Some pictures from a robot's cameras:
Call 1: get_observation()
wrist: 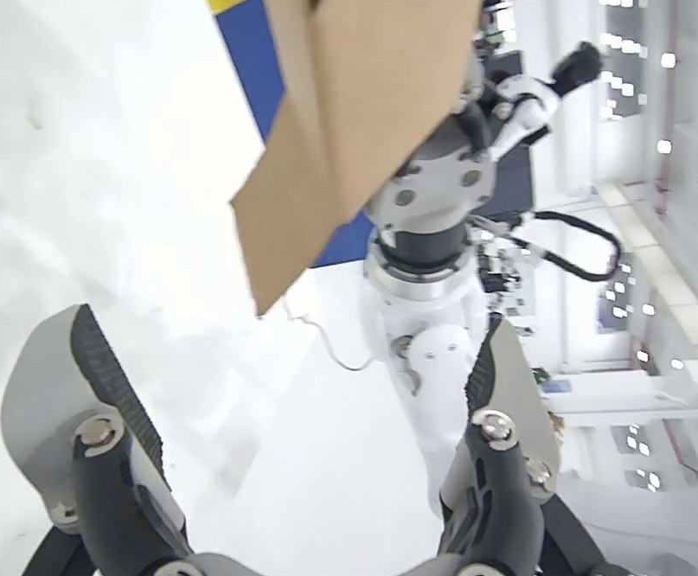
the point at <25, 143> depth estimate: 26.4 centimetres
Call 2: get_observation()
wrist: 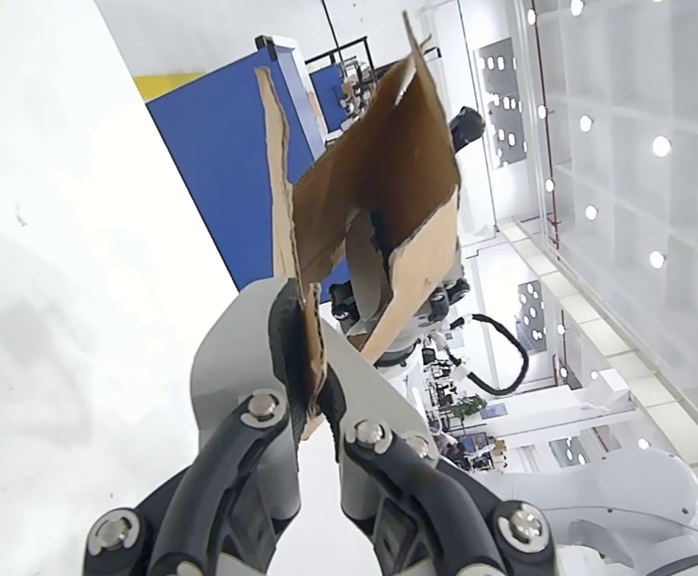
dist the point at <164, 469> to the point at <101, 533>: 38.6 centimetres
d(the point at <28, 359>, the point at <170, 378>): 16.9 centimetres
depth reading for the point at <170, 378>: 44.8 centimetres
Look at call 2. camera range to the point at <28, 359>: 29.1 centimetres
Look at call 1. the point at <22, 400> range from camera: 8.0 centimetres
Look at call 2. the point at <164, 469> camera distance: 39.4 centimetres
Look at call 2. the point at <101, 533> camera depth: 6.5 centimetres
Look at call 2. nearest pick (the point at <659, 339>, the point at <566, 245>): the point at <659, 339>
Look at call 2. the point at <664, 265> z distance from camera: 525.2 centimetres
